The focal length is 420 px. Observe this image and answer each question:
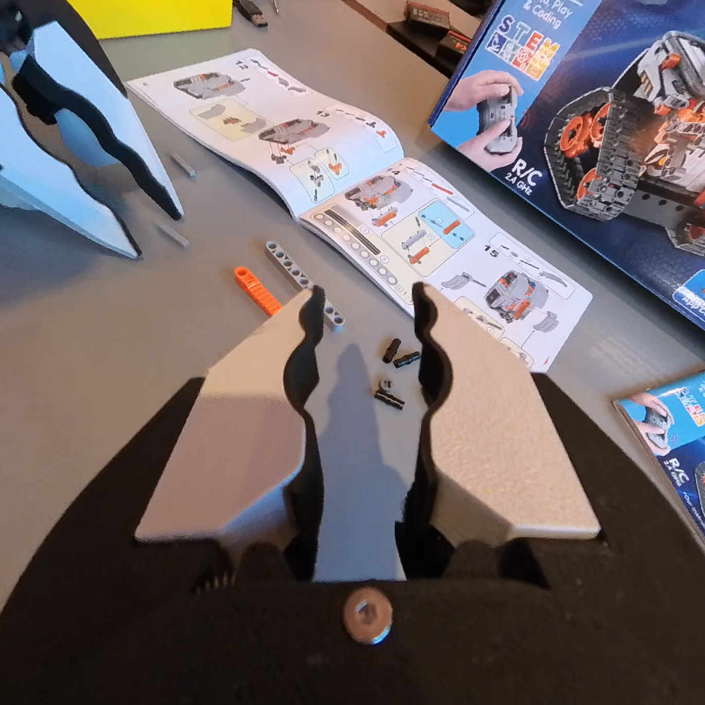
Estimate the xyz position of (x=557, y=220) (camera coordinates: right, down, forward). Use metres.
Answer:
(0.154, -0.100, 0.296)

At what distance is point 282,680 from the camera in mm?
48

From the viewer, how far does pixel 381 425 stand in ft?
0.710

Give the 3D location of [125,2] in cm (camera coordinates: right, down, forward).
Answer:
(-17.6, -27.6, 31.8)

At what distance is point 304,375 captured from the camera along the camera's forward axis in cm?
10.6

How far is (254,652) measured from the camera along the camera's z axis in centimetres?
5.0

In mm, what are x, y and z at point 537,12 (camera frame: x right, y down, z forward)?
(126, -232, 260)

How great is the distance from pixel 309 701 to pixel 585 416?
6.6cm

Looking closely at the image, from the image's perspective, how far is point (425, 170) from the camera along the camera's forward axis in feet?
1.052

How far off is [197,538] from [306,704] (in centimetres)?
2.8

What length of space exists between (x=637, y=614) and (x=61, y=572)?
0.078m

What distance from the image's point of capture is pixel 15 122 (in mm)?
186

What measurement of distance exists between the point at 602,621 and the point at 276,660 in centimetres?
3.8

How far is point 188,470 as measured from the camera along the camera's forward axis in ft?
0.249

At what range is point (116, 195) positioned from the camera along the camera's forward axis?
257 millimetres

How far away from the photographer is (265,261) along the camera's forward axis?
0.255 m
